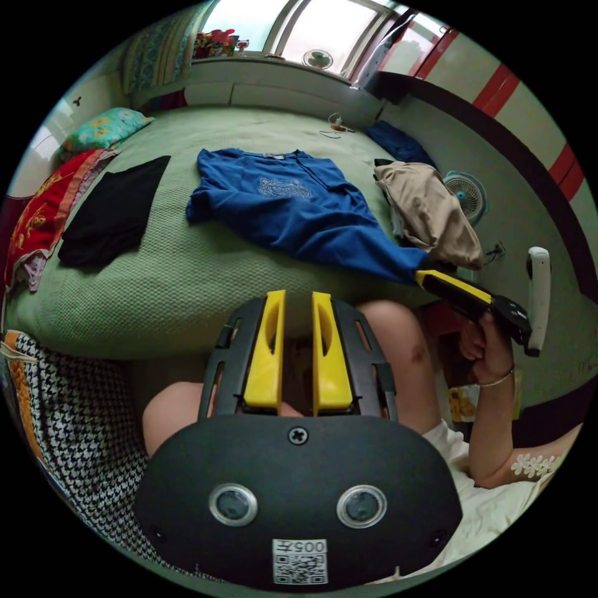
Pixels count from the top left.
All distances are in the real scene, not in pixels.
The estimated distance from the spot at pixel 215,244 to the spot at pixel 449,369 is 174.9 cm.
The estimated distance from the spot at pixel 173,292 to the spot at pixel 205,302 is 6.7 cm.
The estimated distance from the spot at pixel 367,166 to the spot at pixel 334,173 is 37.2 cm.
